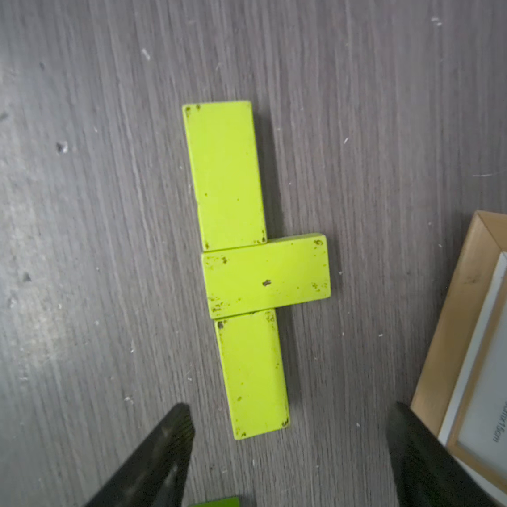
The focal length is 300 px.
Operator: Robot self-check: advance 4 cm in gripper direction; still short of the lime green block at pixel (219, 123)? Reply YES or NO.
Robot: YES.
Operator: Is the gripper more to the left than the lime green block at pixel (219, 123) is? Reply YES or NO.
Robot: NO.
